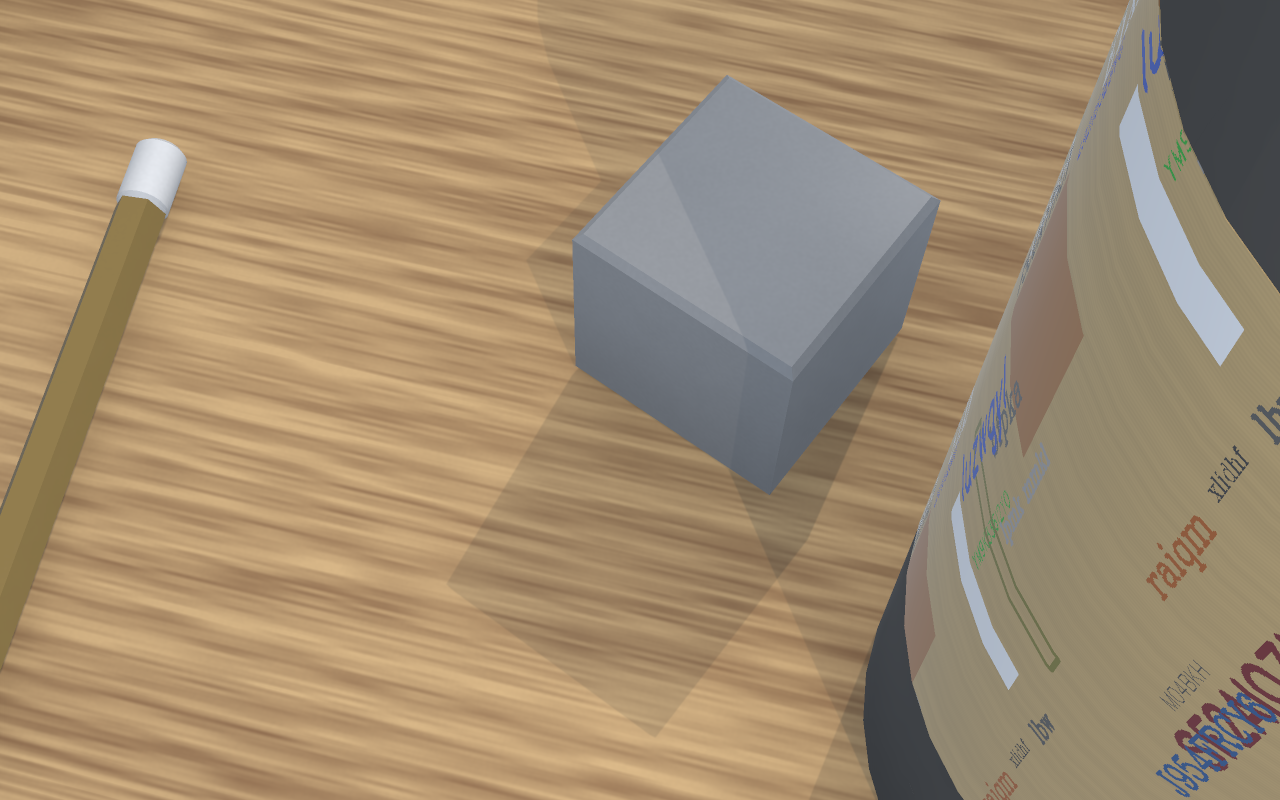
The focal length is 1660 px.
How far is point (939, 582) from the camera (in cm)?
19.8
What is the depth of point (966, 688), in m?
0.193
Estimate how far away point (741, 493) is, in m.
0.274
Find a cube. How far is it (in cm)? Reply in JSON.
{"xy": [747, 280], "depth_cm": 24.6}
